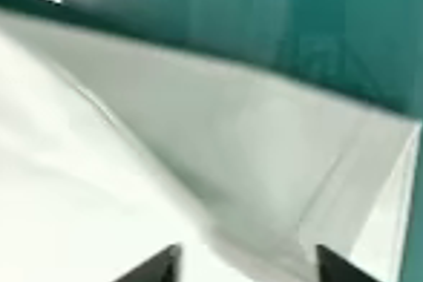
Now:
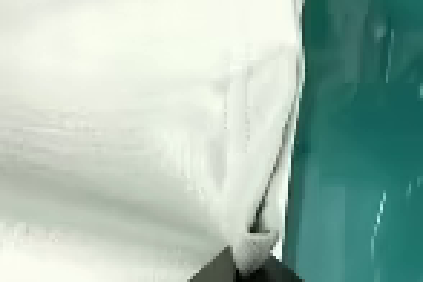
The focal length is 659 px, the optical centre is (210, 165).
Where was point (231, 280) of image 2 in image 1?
on the gripper
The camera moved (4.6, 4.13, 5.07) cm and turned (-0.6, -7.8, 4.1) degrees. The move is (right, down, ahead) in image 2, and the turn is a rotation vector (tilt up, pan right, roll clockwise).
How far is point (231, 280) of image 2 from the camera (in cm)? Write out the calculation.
Same point in image 1: it moves with the camera, so can't triangulate
Estimated depth ≈ 14.2 cm
